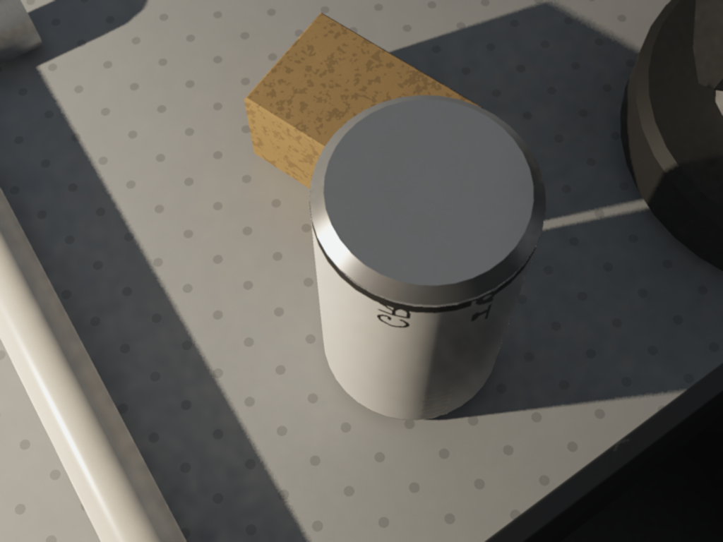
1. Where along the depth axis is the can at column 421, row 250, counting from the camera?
28.5 cm
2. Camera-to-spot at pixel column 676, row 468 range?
38.1 cm
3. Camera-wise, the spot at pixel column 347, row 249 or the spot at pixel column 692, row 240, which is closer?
the spot at pixel column 347, row 249
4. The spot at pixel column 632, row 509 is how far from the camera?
37.6 cm
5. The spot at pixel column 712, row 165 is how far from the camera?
39.4 cm
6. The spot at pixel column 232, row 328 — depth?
40.6 cm
